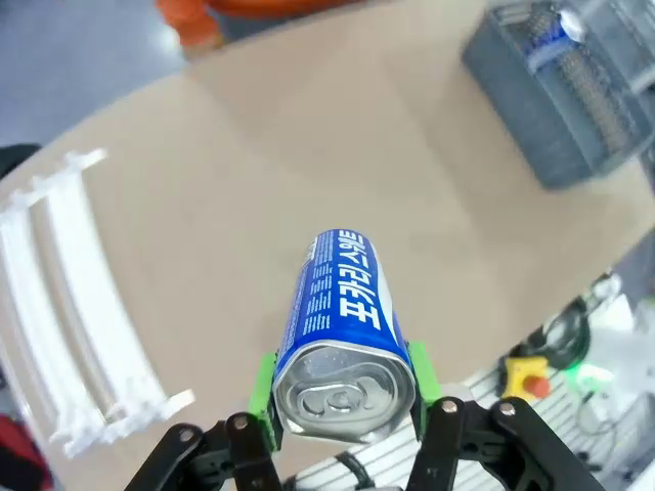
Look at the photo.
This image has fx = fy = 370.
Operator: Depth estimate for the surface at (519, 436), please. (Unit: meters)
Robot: Roughly 0.084 meters
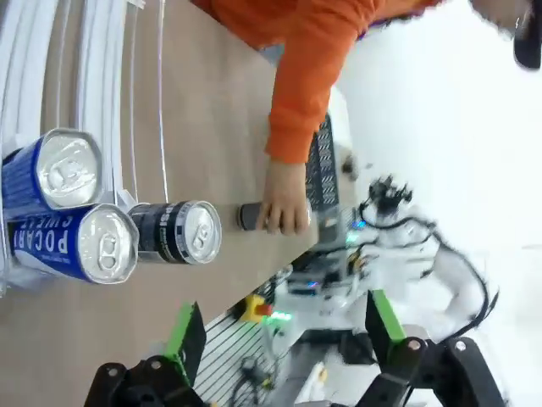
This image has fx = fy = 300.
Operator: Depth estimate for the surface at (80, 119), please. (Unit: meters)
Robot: Roughly 0.282 meters
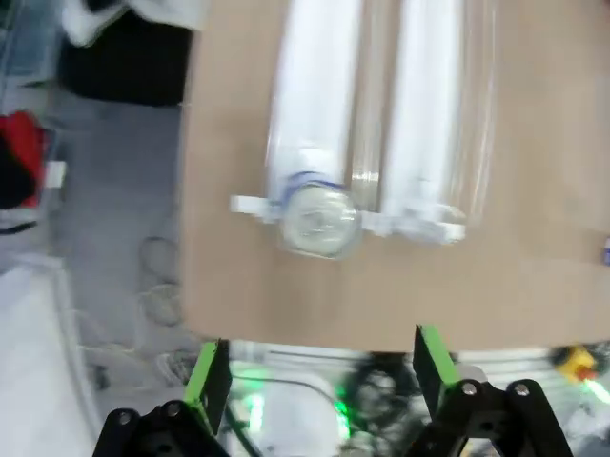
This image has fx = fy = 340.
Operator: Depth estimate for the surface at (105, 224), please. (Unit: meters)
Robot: Roughly 1.224 meters
